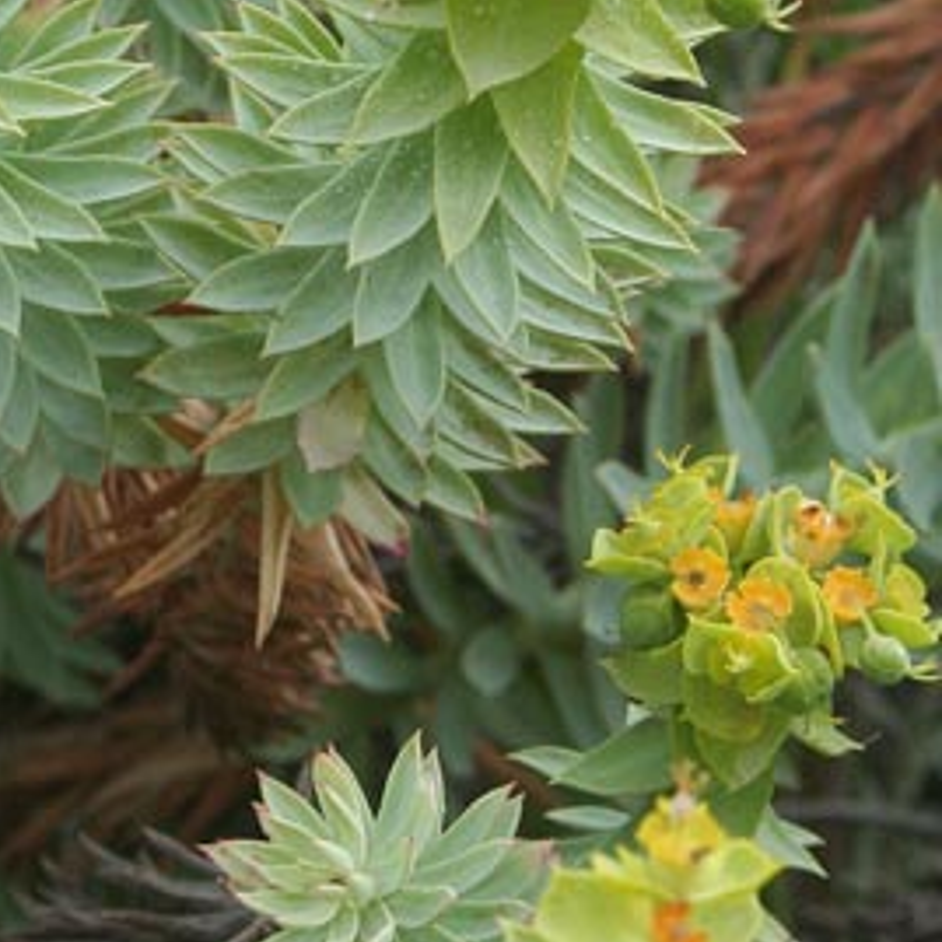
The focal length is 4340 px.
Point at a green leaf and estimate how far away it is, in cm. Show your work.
Pixel: (467, 173)
Edges: (453, 257), (481, 99)
Size in the image = sqrt((481 - 453)**2 + (257 - 99)**2) = 160 px
Physical size ~ 2.3 cm
Distance = focal length * physical size / size in the image = 4340 * 2.3 / 160 = 62.4 cm
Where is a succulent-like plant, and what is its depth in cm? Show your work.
Pixel: (379, 887)
Edges: (246, 905), (537, 863)
Size in the image = sqrt((537 - 246)**2 + (905 - 863)**2) = 294 px
Physical size ~ 4.2 cm
Distance = focal length * physical size / size in the image = 4340 * 4.2 / 294 = 62.0 cm
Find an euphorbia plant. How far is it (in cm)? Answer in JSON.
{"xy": [474, 78], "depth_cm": 59.7}
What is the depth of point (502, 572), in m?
0.78
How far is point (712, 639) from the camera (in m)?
0.62
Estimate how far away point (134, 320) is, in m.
0.67
